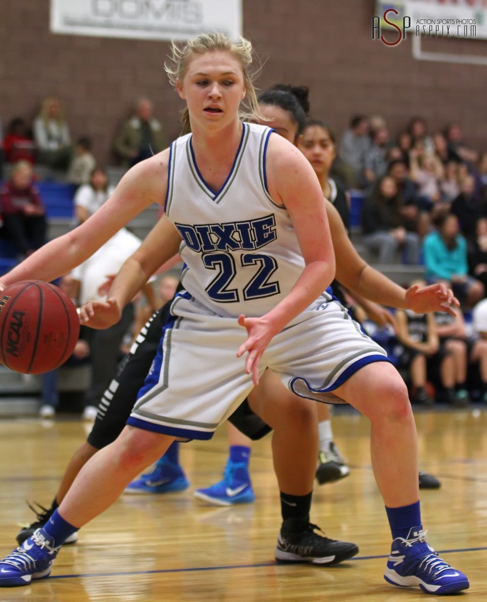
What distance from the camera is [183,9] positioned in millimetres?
11875

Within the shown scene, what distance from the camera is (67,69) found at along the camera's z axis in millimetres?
12469

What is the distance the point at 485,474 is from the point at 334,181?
1.92 m

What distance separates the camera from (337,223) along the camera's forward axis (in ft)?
9.77

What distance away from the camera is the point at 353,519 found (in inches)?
140

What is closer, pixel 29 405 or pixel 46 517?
pixel 46 517

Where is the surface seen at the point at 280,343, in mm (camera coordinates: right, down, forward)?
(107, 125, 2525)

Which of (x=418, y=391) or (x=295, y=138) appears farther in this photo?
(x=418, y=391)

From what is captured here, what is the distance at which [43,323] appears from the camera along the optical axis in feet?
8.28

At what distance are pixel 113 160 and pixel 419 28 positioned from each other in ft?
17.1

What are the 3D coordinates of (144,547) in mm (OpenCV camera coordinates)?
(-350, 870, 3055)

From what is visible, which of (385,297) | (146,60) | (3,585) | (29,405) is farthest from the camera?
(146,60)

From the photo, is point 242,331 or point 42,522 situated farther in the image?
point 42,522

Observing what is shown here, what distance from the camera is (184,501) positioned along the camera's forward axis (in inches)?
158

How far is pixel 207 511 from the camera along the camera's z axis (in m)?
3.75

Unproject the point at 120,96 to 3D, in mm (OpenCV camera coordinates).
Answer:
(-1818, -3038, 12805)

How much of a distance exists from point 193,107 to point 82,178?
29.4 ft

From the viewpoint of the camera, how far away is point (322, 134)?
151 inches

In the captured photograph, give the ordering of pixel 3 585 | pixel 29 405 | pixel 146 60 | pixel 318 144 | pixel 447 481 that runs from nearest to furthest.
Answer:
pixel 3 585 < pixel 318 144 < pixel 447 481 < pixel 29 405 < pixel 146 60

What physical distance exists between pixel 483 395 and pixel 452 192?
4437 millimetres

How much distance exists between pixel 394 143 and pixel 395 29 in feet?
7.04

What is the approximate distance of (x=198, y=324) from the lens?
2574 mm

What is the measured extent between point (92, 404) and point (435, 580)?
5474 mm
